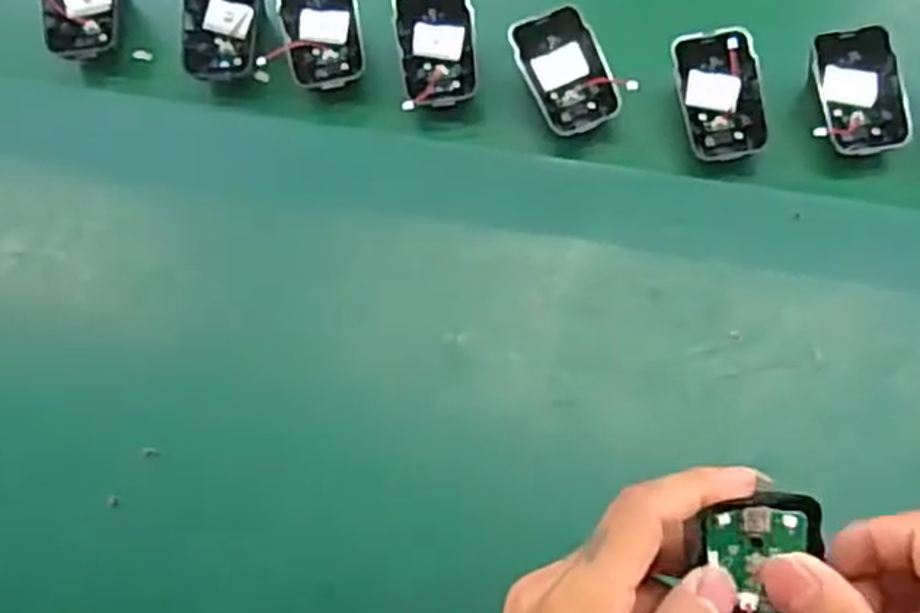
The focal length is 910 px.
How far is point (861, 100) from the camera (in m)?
0.49
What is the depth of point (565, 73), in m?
0.50
